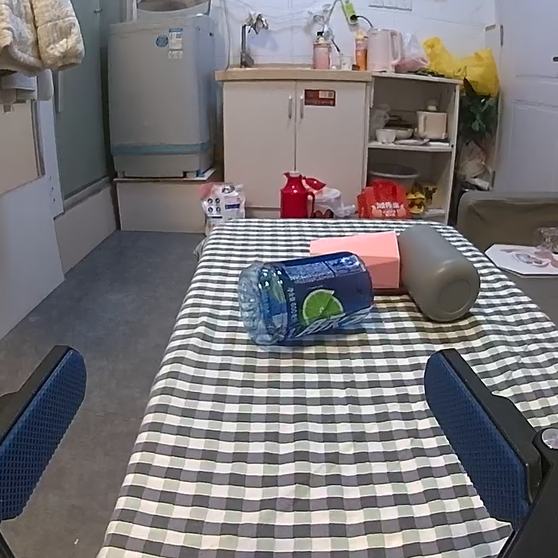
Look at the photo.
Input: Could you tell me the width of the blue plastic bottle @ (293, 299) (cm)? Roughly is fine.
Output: 7 cm wide.
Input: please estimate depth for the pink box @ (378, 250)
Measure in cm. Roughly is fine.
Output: The depth is 42 cm.
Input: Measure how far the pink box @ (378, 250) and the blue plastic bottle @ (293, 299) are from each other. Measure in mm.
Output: I'd say 138 mm.
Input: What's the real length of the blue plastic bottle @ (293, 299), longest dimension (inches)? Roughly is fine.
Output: Roughly 5 in.
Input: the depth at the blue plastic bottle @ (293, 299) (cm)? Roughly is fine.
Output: Depth: 34 cm.
